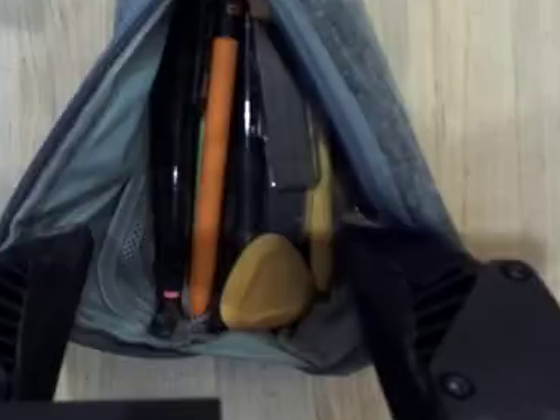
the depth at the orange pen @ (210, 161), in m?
about 0.21 m

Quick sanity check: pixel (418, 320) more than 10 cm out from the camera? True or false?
true

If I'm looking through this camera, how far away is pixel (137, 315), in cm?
about 23 cm

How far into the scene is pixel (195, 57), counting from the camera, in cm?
about 21 cm

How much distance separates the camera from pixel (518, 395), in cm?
about 11 cm

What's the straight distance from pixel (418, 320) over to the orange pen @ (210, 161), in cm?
about 11 cm

